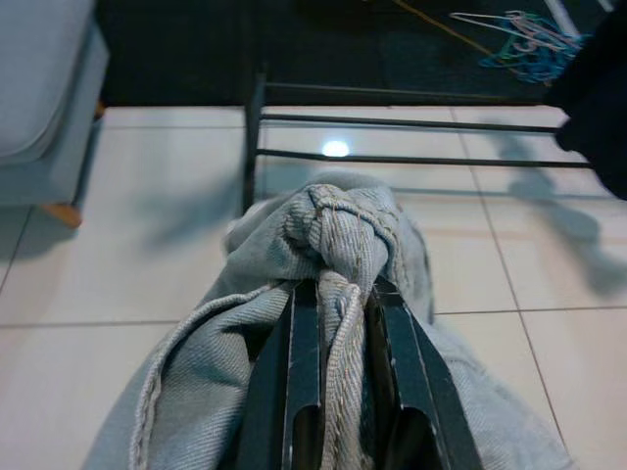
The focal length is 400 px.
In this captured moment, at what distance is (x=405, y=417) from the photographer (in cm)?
6.7

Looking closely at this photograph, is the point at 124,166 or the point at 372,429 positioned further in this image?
the point at 124,166

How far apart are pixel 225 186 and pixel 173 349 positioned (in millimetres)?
900

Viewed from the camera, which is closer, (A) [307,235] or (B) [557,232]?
(A) [307,235]

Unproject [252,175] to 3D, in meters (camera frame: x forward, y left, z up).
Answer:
(0.830, 0.135, 0.122)

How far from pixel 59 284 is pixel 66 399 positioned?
23.7cm

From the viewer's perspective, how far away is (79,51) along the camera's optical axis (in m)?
0.750

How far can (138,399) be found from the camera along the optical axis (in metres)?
0.085

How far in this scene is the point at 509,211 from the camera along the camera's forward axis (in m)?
0.990

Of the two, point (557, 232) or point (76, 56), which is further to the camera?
point (557, 232)

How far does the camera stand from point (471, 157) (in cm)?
107.9

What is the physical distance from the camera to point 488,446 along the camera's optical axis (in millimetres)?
68

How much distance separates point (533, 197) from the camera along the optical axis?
40.15 inches

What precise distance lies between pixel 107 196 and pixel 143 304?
0.956ft

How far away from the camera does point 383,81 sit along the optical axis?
1.191 meters

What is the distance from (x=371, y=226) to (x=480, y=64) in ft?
4.485

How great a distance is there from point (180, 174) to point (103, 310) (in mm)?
357

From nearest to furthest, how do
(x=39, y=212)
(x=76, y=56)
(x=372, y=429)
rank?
1. (x=372, y=429)
2. (x=76, y=56)
3. (x=39, y=212)

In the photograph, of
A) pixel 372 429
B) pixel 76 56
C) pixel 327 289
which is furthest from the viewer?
pixel 76 56

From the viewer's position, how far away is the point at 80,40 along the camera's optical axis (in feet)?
2.423

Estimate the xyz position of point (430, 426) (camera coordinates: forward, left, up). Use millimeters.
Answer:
(65, -18, -31)

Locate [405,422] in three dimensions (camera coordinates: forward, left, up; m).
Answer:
(0.068, -0.015, -0.032)

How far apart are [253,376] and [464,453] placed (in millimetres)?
39
